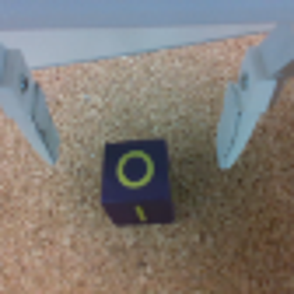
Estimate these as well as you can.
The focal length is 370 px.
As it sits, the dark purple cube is 0.034m tall.
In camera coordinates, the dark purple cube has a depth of 0.184m.
